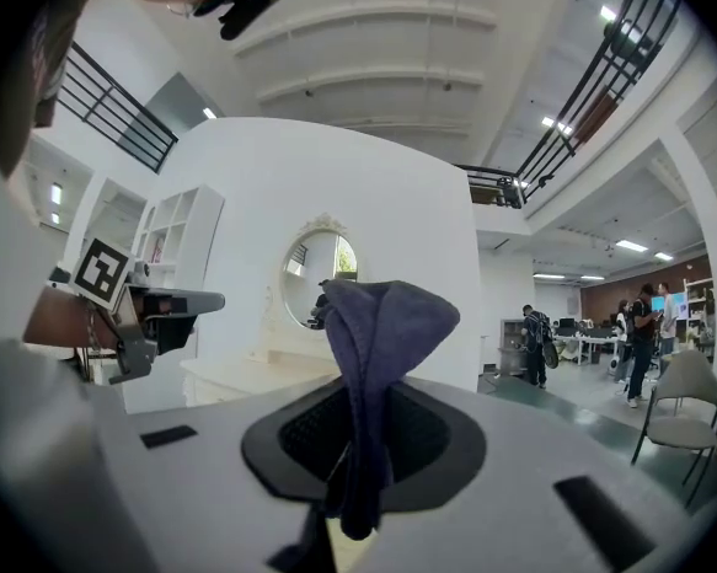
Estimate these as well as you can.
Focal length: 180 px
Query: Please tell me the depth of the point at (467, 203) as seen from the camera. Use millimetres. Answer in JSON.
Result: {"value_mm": 1001}
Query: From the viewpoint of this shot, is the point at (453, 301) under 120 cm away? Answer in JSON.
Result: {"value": true}
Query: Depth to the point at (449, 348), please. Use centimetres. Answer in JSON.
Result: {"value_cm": 88.6}
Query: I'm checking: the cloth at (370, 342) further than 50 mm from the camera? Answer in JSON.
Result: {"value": true}
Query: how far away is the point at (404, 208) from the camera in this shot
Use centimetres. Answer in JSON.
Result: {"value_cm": 103.7}
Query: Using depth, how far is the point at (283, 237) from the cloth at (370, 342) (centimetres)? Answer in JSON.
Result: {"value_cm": 119.4}
